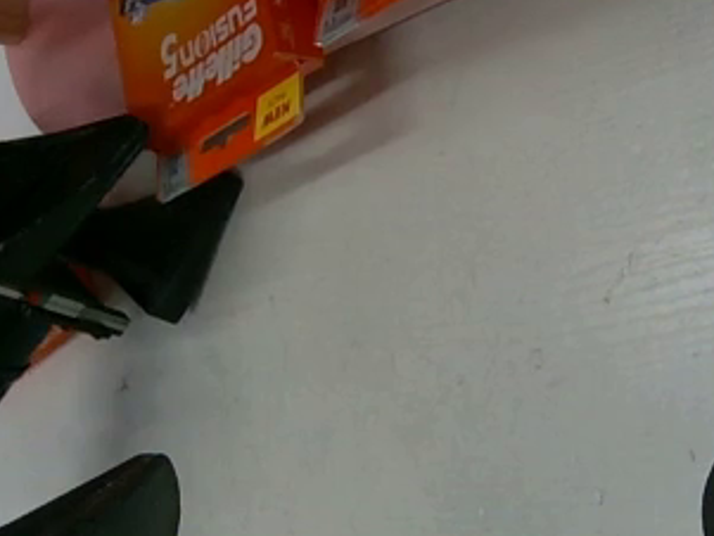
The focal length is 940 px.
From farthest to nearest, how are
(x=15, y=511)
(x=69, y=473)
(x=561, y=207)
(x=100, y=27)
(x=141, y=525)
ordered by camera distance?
(x=15, y=511) → (x=69, y=473) → (x=100, y=27) → (x=561, y=207) → (x=141, y=525)

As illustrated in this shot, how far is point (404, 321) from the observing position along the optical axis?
37.6 cm

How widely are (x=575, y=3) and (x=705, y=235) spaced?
0.306 feet

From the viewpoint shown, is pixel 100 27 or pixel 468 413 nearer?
pixel 468 413

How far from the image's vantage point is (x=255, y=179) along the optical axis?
443 millimetres

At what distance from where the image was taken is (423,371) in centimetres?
36.9

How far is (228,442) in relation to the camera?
459 mm

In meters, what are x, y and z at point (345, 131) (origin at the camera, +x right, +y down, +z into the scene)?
(-0.004, -0.057, 0.399)

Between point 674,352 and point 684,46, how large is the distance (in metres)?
0.096

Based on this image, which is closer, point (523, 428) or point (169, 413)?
point (523, 428)

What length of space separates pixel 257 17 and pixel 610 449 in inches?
7.90

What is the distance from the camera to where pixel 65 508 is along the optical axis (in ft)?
0.376

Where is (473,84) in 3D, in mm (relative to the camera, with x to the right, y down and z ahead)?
(44, -68, 351)

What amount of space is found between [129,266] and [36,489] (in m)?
0.219

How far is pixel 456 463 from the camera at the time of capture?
35.7 centimetres

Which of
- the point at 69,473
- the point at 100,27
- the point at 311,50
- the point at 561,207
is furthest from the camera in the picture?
the point at 69,473

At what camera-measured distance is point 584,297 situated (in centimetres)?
31.6

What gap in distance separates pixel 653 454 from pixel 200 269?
0.803 ft

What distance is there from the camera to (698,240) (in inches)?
11.25

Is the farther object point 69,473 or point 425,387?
point 69,473

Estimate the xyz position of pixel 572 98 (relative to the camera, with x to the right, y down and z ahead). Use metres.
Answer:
(0.074, -0.058, 0.320)

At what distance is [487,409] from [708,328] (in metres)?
0.094

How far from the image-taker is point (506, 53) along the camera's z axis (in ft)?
1.114
